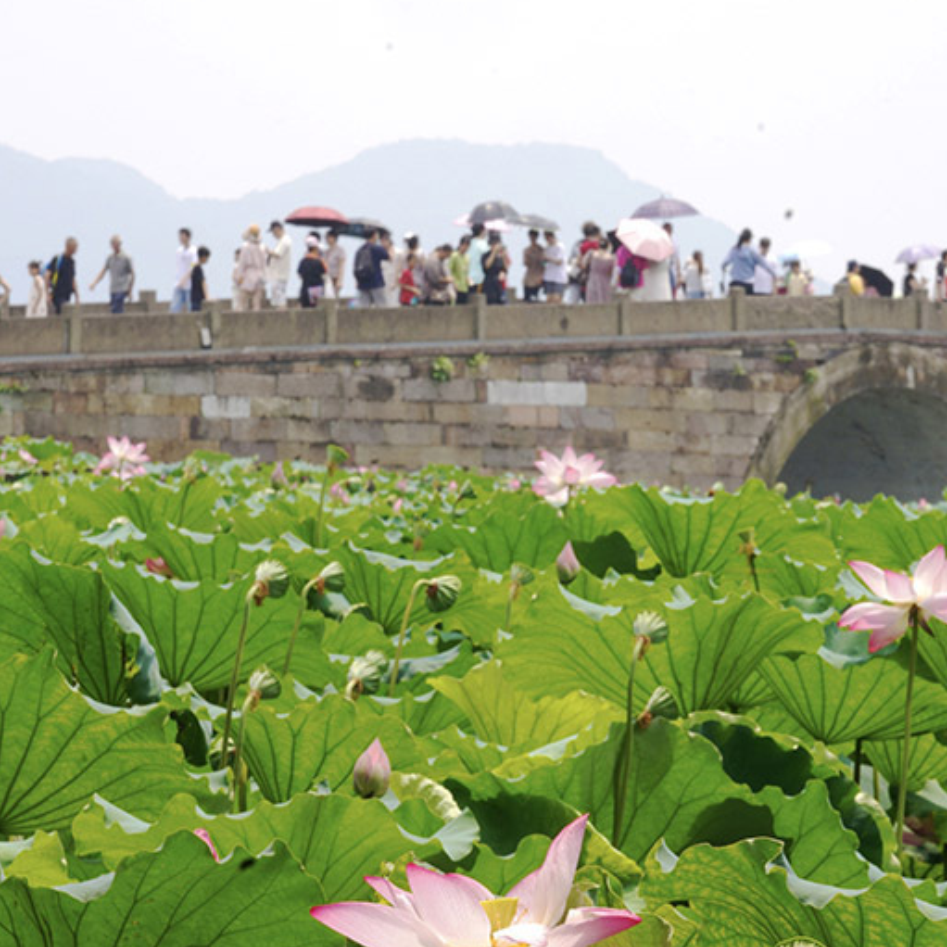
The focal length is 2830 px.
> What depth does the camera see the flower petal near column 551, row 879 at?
195.2 centimeters.
